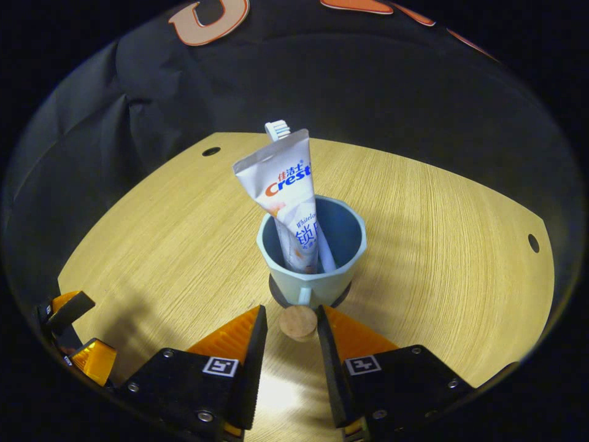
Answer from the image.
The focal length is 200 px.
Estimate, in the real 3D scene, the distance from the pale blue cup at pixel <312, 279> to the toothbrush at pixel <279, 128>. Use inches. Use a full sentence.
Measured in 3D, the distance from the pale blue cup at pixel <312, 279> to the toothbrush at pixel <279, 128> is 5.0 inches.

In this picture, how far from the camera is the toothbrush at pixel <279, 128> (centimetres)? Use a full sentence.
The distance from the camera to the toothbrush at pixel <279, 128> is 13.4 centimetres.

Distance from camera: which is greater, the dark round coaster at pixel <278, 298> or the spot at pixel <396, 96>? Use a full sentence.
Of the two, the dark round coaster at pixel <278, 298> and the spot at pixel <396, 96>, the farther is the spot at pixel <396, 96>.

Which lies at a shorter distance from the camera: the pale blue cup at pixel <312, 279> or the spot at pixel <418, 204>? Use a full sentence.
Between the pale blue cup at pixel <312, 279> and the spot at pixel <418, 204>, the lens is nearest to the pale blue cup at pixel <312, 279>.

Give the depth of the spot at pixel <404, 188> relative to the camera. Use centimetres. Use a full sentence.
The spot at pixel <404, 188> appears at a camera distance of 31.4 centimetres.

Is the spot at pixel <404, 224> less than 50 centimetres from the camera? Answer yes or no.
Yes.

